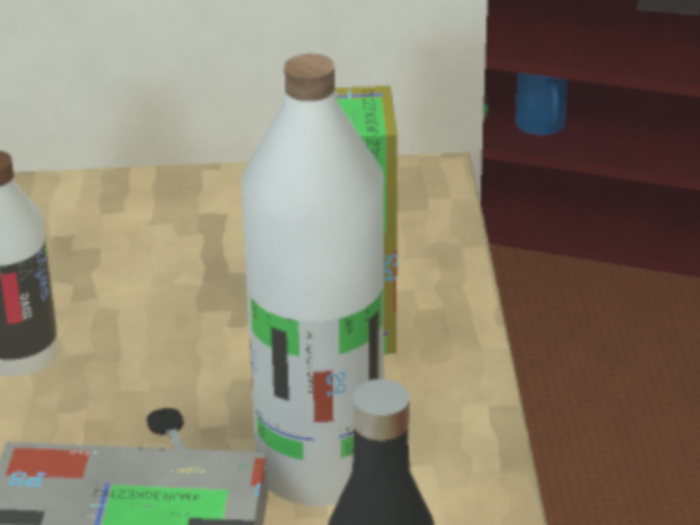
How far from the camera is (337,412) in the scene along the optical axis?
1.238 metres

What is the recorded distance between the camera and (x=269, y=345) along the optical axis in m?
1.218

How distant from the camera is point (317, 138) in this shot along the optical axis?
1.144m

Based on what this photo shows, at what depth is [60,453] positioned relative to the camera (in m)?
1.268

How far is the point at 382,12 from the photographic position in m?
1.568

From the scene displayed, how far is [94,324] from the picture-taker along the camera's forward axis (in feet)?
4.764

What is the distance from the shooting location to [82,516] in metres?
1.217

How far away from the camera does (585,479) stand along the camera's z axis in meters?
2.297
